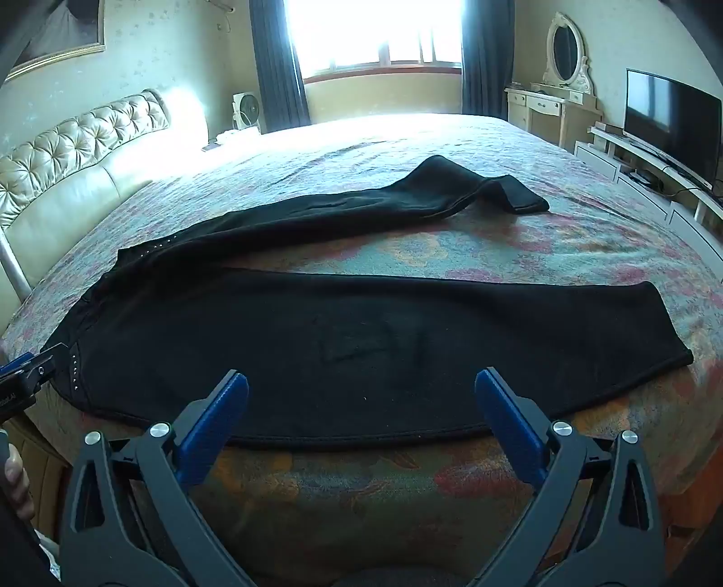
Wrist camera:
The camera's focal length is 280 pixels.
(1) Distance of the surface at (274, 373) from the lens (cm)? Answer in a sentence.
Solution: In this image, the depth of the surface at (274, 373) is roughly 21.0 centimeters.
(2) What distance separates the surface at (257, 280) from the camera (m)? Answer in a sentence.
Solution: Seen from the camera, the surface at (257, 280) lies at a depth of 0.297 meters.
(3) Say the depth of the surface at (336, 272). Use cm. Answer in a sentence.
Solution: The range from the camera to the surface at (336, 272) is 30.0 centimeters.
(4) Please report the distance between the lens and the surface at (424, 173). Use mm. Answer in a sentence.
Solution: The range from the camera to the surface at (424, 173) is 435 millimeters.
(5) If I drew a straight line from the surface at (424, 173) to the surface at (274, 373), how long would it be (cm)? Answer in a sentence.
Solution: The distance from the surface at (424, 173) to the surface at (274, 373) is 38.9 centimeters.
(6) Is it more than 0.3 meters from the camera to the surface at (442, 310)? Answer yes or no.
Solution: no
